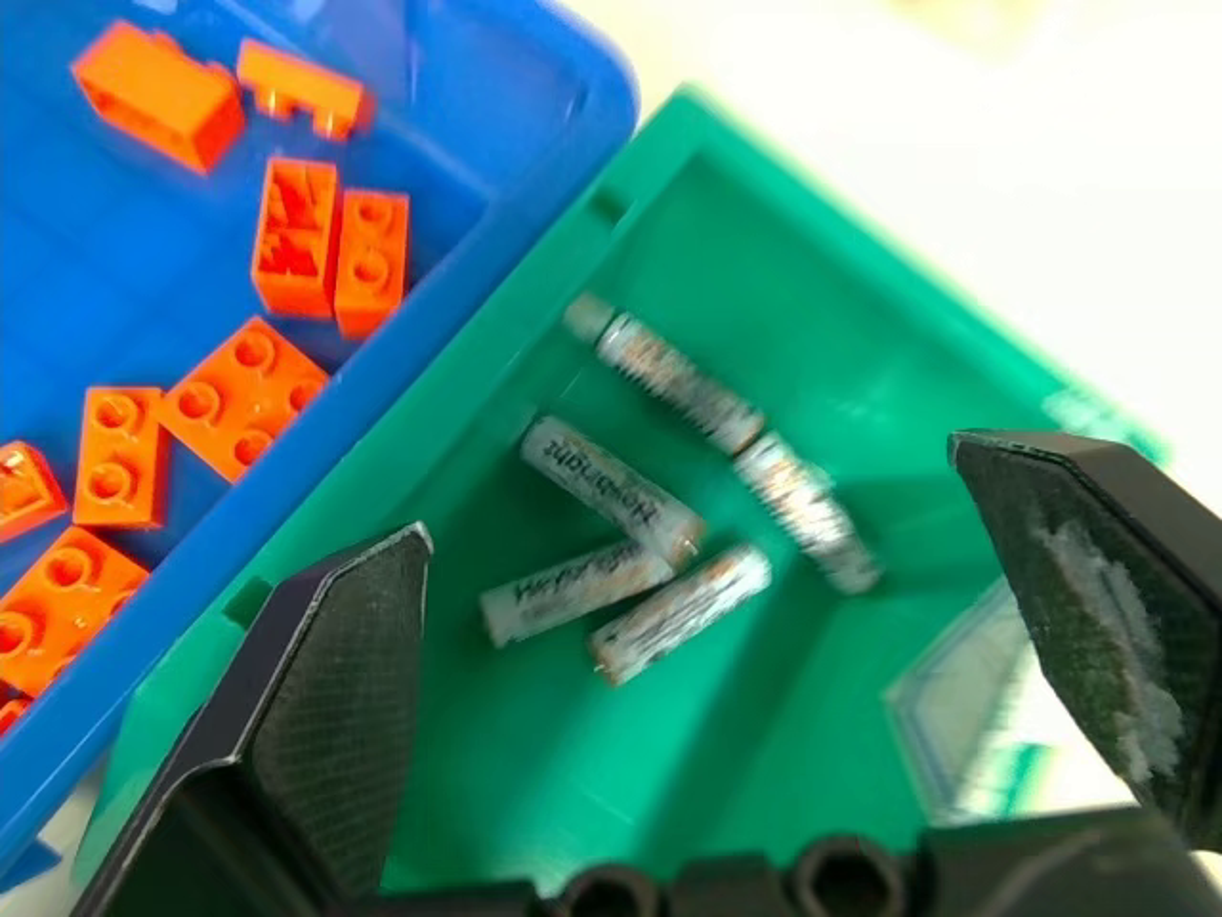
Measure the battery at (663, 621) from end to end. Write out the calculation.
Real size ~ 5.4 cm
Edges: (596, 666), (763, 555)
Size in the image = sqrt((763 - 596)**2 + (666 - 555)**2) = 201 px
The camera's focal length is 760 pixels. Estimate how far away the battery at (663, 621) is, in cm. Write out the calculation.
Distance = focal length * real size / size in the image = 760 * 5.4 / 201 = 20.4 cm
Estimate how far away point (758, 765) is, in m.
0.20
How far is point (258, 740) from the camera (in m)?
0.06
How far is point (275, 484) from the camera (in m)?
0.13
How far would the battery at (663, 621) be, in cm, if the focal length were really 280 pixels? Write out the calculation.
Distance = focal length * real size / size in the image = 280 * 5.4 / 201 = 7.5 cm
